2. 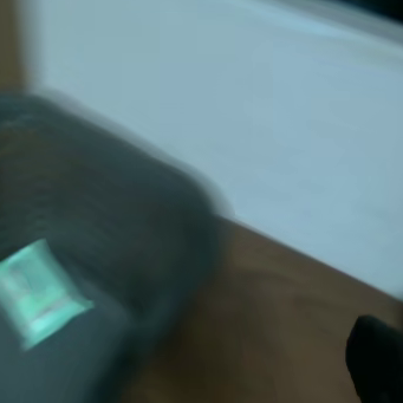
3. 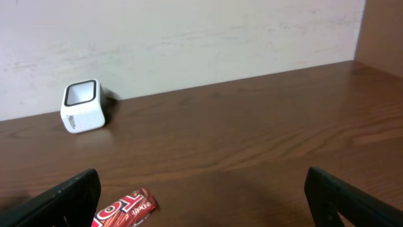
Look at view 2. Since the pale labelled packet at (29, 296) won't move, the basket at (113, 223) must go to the left in the image to meet it.
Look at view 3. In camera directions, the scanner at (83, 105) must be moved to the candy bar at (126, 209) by 16.9 centimeters to the right, 13.6 centimeters down and 20.0 centimeters back.
